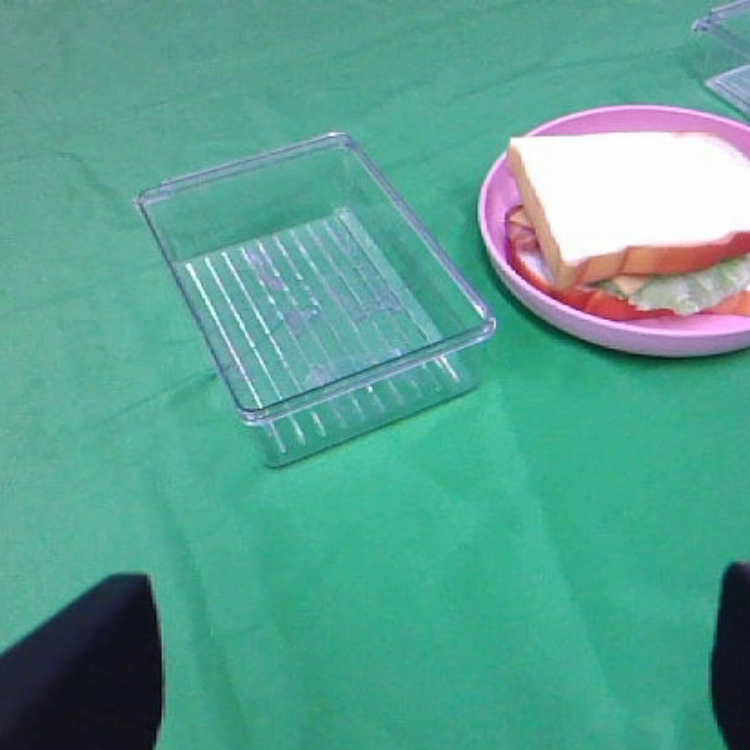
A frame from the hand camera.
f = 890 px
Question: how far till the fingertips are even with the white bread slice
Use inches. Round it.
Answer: 15

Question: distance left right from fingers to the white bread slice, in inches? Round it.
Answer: right: 5

